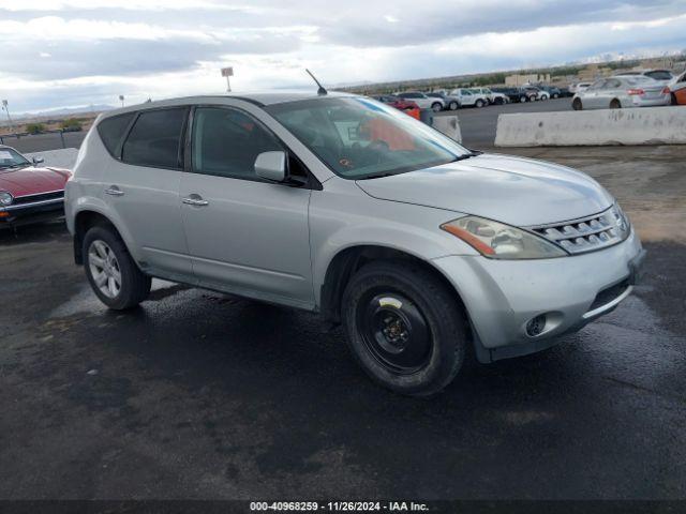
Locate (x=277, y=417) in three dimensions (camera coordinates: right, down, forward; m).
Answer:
(-0.37, 0.91, 3.59)

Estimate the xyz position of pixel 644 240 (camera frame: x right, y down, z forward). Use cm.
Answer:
(313, -17, 657)

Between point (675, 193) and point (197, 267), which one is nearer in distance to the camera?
point (197, 267)

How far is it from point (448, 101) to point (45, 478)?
43.4 metres

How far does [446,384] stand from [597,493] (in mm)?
1016

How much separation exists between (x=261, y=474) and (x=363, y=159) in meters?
2.07

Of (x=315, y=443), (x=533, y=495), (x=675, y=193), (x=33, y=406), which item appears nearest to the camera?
(x=533, y=495)

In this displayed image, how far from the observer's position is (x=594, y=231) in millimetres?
3480

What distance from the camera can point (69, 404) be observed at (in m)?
3.96

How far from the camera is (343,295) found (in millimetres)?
3852

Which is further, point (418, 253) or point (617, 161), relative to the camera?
point (617, 161)

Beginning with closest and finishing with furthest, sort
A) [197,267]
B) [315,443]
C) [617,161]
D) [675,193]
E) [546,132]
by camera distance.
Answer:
[315,443]
[197,267]
[675,193]
[617,161]
[546,132]

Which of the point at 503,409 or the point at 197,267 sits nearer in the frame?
the point at 503,409

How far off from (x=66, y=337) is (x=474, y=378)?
10.9 feet

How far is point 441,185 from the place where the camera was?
3.60m

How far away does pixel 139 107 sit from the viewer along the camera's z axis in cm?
527

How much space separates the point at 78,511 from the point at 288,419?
115 centimetres

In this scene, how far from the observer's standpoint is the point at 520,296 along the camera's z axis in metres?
3.19

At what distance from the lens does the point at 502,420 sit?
337 centimetres

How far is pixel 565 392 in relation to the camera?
361 cm

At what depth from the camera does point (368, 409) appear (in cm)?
359

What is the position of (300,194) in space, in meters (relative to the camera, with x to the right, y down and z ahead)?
(-0.26, -0.39, 3.93)

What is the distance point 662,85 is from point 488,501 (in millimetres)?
21951
